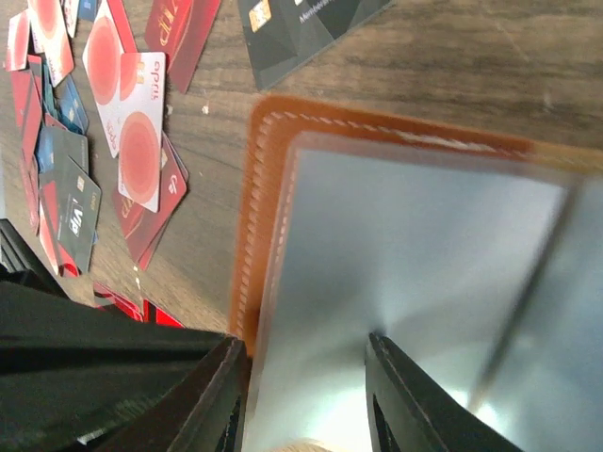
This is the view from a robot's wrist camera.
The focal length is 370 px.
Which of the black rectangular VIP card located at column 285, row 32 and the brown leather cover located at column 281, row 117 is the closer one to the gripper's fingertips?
brown leather cover

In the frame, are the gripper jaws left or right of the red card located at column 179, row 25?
right

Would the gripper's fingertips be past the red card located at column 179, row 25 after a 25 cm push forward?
yes

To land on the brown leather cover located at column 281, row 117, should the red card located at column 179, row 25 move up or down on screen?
down

